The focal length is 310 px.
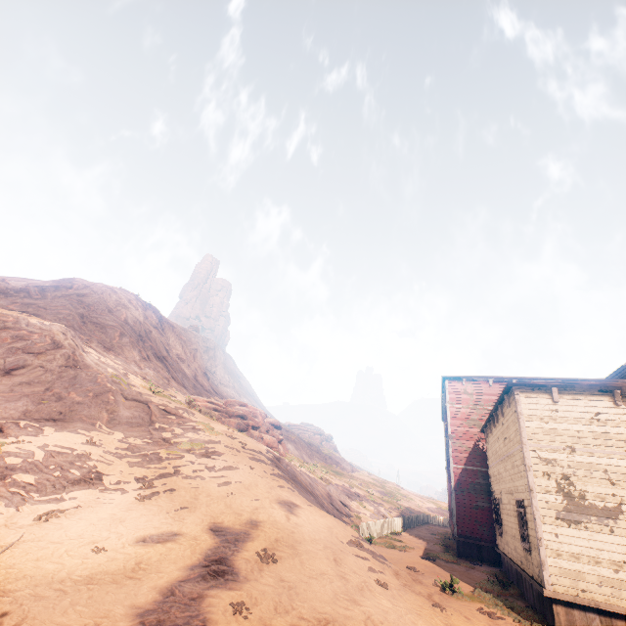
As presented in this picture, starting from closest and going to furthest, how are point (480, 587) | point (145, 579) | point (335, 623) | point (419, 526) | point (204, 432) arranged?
point (335, 623) < point (145, 579) < point (480, 587) < point (204, 432) < point (419, 526)

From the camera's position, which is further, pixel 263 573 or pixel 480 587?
pixel 480 587

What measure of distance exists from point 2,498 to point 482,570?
21170 mm

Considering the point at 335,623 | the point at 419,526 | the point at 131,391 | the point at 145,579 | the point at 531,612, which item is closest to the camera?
the point at 335,623

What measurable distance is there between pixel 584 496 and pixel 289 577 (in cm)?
944

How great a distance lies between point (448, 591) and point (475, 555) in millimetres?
9723

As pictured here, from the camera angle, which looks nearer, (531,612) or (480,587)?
(531,612)

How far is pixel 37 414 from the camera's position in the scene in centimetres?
1636

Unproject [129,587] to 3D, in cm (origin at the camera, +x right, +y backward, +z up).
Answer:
(-400, -683, -599)

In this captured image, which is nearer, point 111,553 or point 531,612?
point 111,553

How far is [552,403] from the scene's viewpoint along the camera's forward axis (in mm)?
11352

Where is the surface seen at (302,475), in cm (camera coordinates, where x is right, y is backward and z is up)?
(-81, -2459, -1280)

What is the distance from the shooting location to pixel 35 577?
6777mm

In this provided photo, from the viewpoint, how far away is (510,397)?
41.7 feet

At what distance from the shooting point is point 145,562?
7934 mm

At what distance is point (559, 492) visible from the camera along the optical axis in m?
10.1

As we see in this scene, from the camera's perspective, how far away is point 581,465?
10.3 m

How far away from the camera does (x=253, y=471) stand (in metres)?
16.3

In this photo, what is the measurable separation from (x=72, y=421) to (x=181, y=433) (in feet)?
17.9

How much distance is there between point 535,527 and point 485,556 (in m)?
11.8

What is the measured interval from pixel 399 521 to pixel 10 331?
108 ft

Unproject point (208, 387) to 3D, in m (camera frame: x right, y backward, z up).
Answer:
(-18.55, -55.75, -13.33)

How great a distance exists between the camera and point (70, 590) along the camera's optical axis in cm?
647
